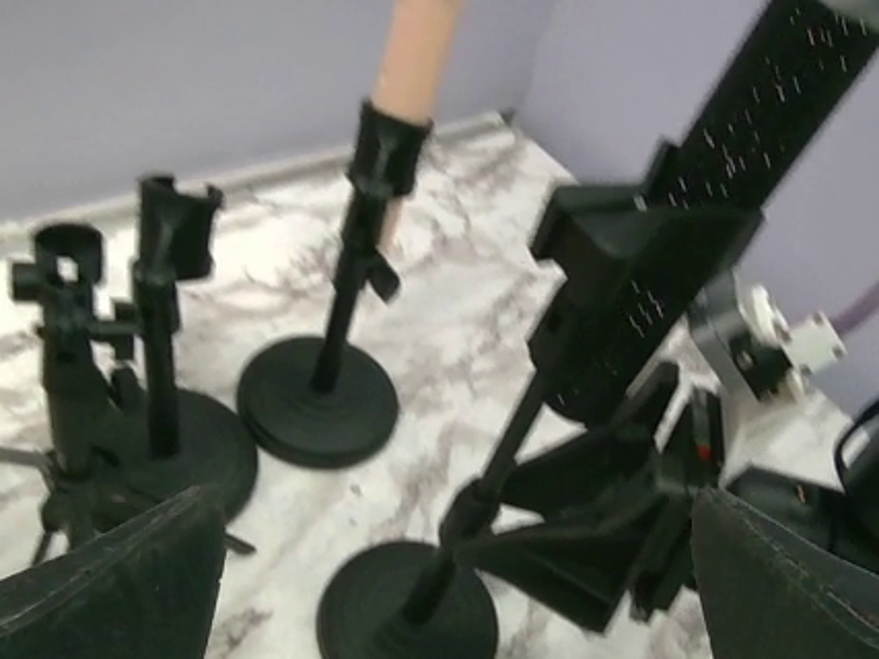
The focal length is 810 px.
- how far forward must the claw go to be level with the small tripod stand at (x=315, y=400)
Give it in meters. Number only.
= 0.275
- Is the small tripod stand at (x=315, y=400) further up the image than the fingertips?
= Yes.
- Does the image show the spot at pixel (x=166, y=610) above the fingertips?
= No.
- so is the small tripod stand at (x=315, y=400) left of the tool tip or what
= Yes.
